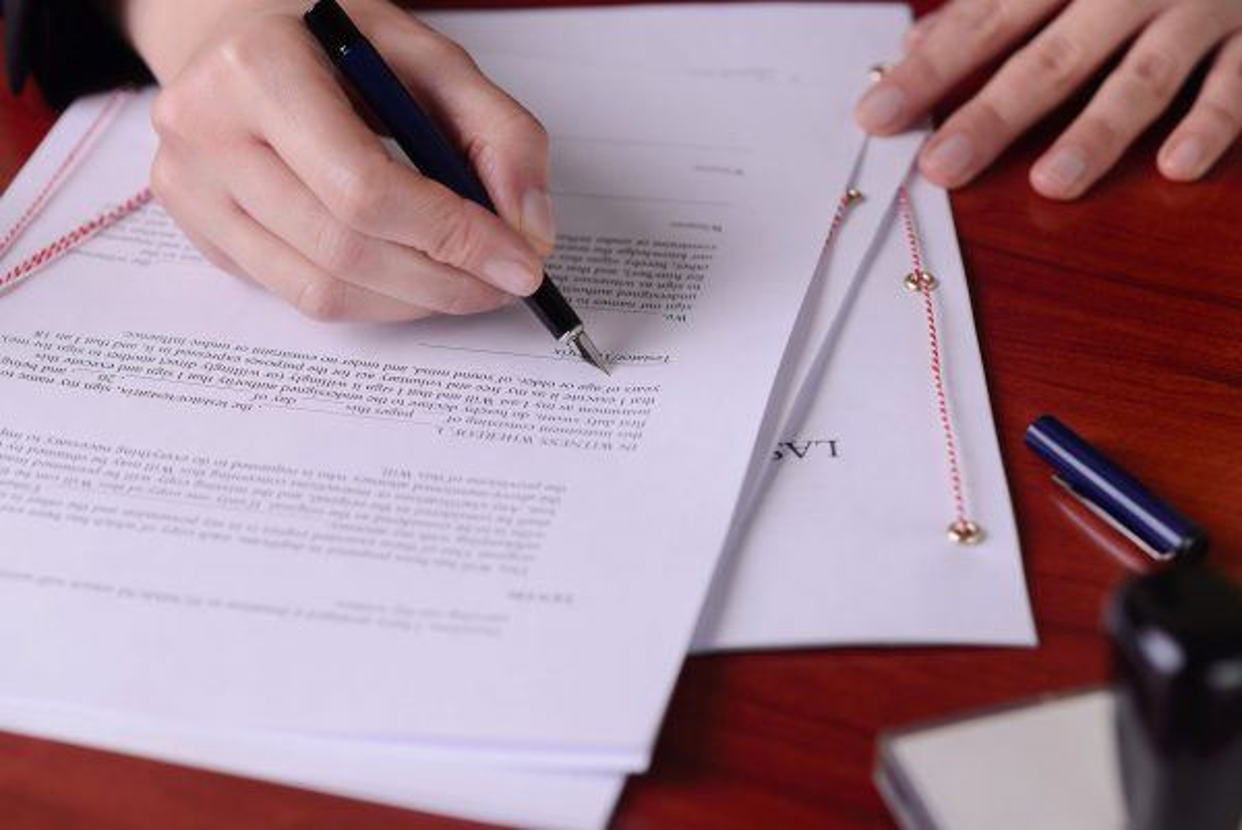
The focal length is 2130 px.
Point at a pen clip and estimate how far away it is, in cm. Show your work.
Location: (1112, 522)
Endpoints: (1052, 477), (1166, 561)
Size in the image = √((1166 − 1052)² + (561 − 477)²) = 142 px
Real size ≈ 3.6 cm
Depth = focal length × real size ÷ size in the image = 2130 × 3.6 ÷ 142 = 54.0 cm
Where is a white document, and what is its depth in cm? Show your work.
Location: (882, 485)
Endpoints: (845, 642), (944, 195)
Size in the image = √((944 − 845)² + (642 − 195)²) = 458 px
Real size ≈ 11.9 cm
Depth = focal length × real size ÷ size in the image = 2130 × 11.9 ÷ 458 = 55.3 cm
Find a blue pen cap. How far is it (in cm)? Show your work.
Location: (1114, 493)
Endpoints: (1027, 427), (1197, 555)
Size in the image = √((1197 − 1027)² + (555 − 427)²) = 213 px
Real size ≈ 5.5 cm
Depth = focal length × real size ÷ size in the image = 2130 × 5.5 ÷ 213 = 55.0 cm
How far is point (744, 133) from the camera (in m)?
0.69
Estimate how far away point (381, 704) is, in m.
0.50
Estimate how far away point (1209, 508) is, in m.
0.55
